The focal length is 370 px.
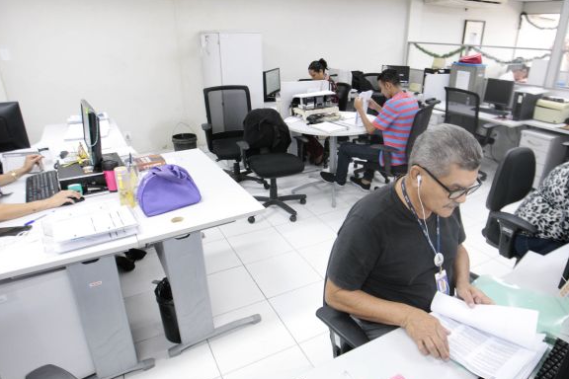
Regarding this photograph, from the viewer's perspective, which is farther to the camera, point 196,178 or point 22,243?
point 196,178

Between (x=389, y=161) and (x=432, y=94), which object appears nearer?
(x=389, y=161)

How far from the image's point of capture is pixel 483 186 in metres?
4.45

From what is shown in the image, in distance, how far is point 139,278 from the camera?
281cm

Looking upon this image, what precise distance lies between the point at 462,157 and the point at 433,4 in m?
7.32

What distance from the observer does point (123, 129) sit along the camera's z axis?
546cm

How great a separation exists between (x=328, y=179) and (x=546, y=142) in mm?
2445

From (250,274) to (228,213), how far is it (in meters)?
0.95

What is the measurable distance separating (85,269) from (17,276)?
0.84 ft

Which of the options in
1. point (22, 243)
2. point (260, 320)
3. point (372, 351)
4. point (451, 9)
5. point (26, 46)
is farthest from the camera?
point (451, 9)

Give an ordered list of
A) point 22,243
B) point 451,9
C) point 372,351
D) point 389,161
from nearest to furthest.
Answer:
point 372,351 < point 22,243 < point 389,161 < point 451,9

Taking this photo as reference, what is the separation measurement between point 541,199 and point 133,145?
5.15 meters

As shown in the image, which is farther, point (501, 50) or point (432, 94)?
point (501, 50)

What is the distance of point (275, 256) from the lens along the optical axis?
10.0ft

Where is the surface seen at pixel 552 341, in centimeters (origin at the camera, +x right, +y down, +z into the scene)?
(85, 48, 112)

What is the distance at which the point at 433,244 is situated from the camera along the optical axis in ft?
4.48

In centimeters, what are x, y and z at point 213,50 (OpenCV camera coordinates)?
(-94, -187, 514)

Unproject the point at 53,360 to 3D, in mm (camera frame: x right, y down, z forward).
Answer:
(-1077, 805, 1808)

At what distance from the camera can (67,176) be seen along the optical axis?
2391 mm

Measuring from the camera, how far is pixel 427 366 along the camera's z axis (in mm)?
1071

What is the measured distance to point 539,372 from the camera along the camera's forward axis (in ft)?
3.32

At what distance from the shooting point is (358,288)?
1.30 meters

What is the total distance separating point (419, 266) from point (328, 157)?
3745mm
